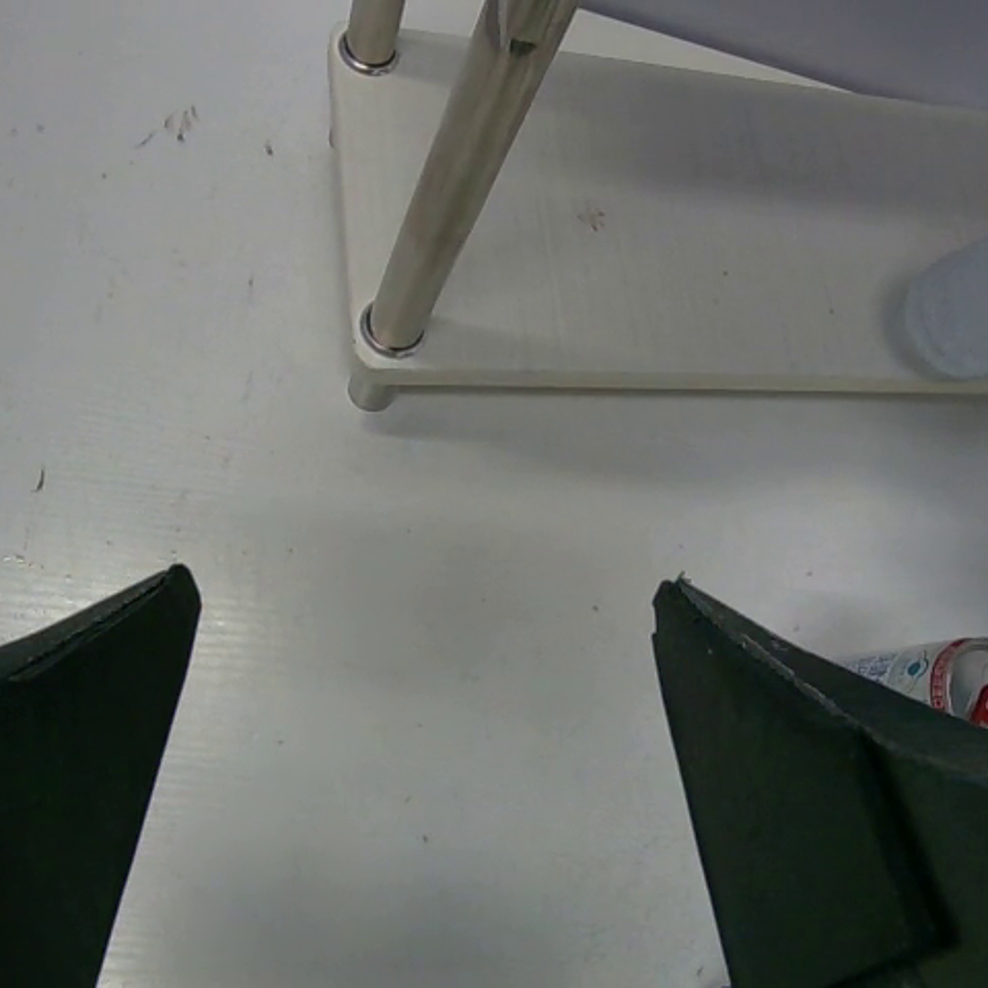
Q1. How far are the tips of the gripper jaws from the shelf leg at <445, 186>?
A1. Approximately 16.4 centimeters.

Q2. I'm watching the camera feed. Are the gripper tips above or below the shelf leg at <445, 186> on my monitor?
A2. Below.

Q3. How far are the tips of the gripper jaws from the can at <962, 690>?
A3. Approximately 26.5 centimeters.

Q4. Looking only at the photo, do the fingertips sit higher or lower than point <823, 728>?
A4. Higher.

